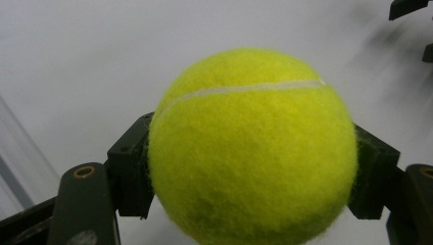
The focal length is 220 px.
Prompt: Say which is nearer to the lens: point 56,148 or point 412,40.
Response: Point 56,148

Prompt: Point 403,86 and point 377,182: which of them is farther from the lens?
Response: Point 403,86

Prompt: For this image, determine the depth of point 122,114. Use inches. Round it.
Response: 7 inches

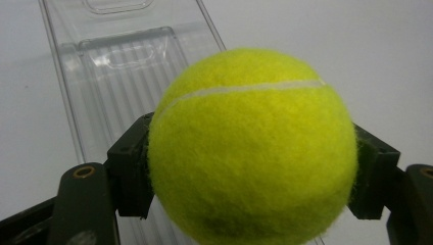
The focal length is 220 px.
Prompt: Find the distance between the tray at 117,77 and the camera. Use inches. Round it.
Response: 8 inches

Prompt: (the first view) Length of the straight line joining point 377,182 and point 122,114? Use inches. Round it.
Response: 7 inches

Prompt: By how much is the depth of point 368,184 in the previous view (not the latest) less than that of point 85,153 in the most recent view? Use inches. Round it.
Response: 4 inches

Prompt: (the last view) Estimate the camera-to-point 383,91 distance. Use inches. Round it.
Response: 11 inches

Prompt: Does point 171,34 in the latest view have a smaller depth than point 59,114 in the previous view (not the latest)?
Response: No

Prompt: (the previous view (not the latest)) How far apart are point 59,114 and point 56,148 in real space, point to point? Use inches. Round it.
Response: 1 inch

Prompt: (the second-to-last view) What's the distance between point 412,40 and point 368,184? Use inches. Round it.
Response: 14 inches

